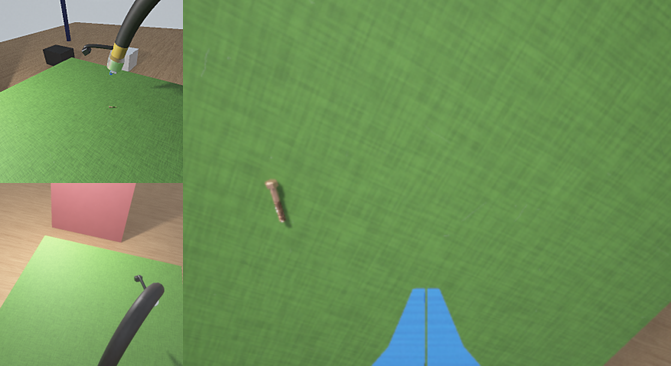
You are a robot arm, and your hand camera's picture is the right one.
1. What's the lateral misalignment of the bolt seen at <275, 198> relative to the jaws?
left: 0.093 meters
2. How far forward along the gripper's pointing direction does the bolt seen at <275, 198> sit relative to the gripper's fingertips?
0.091 meters
